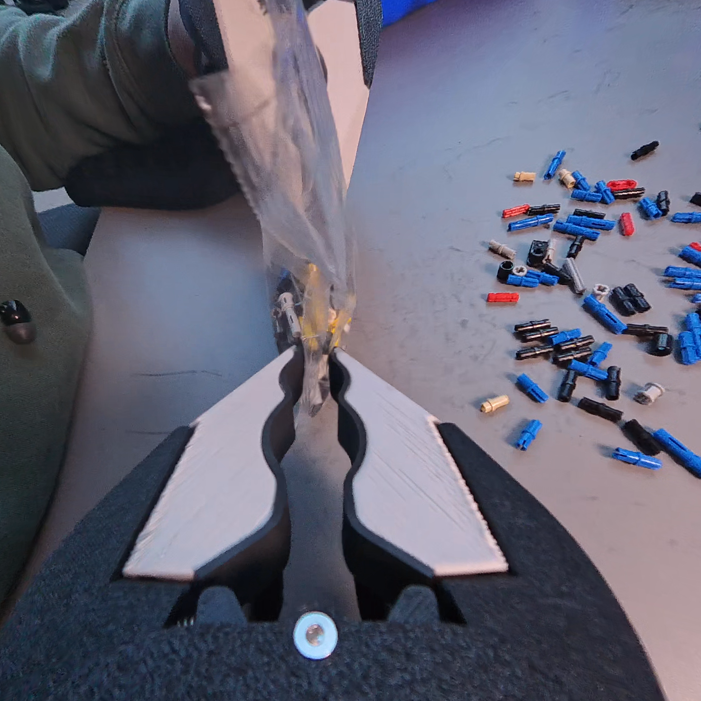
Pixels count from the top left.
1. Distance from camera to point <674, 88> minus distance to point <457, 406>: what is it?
It's 4.7 inches farther away.
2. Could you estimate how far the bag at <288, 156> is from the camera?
About 4.8 inches.
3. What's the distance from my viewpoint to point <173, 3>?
Point <173, 3> sits about 9.8 inches away.
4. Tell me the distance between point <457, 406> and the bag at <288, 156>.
5.1 inches
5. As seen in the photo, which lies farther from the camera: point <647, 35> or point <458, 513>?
That's point <647, 35>.
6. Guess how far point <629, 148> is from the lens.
10.9 inches from the camera.
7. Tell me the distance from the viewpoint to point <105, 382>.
8.6 inches or so.
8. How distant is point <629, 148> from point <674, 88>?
~2.9 inches
